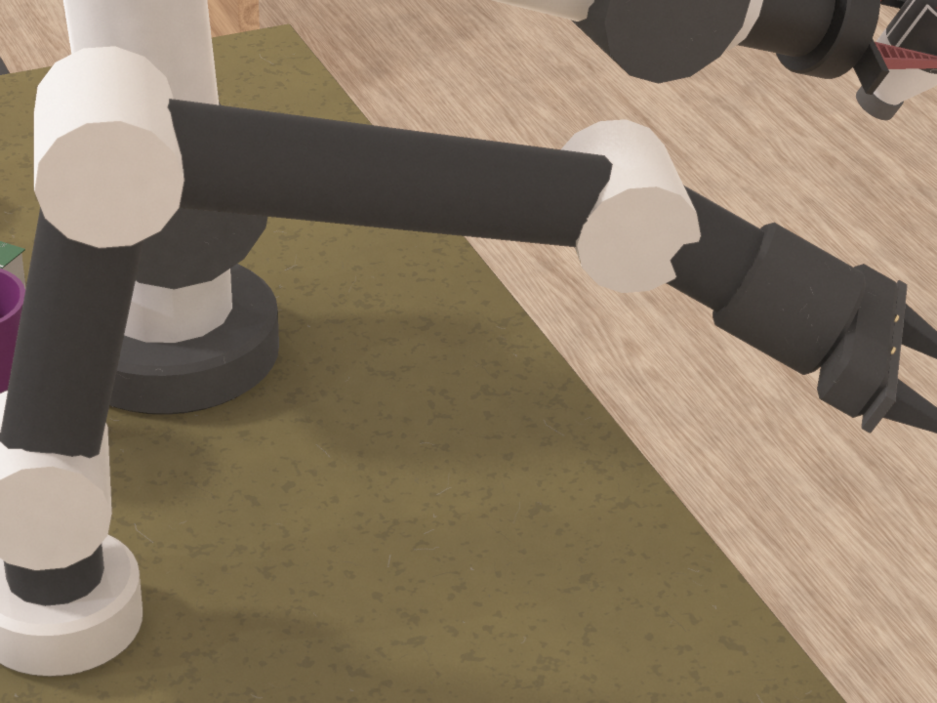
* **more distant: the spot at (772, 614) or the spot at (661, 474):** The spot at (661, 474)
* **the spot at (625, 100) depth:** 11.7 ft
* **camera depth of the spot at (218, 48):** 5.4 ft
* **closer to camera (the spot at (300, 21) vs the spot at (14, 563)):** The spot at (14, 563)
